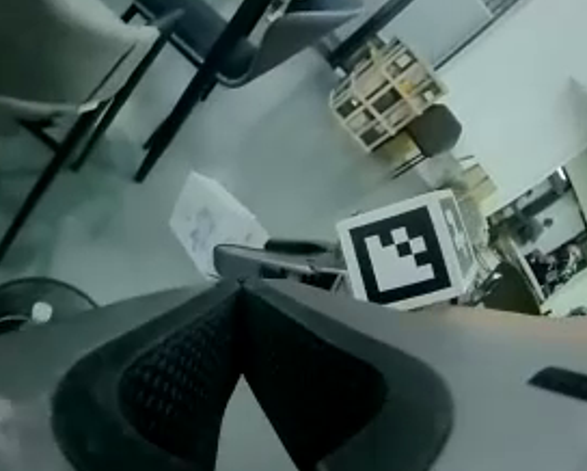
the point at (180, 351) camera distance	8.7 cm.
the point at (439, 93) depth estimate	249.4 cm.
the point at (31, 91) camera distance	23.4 cm.
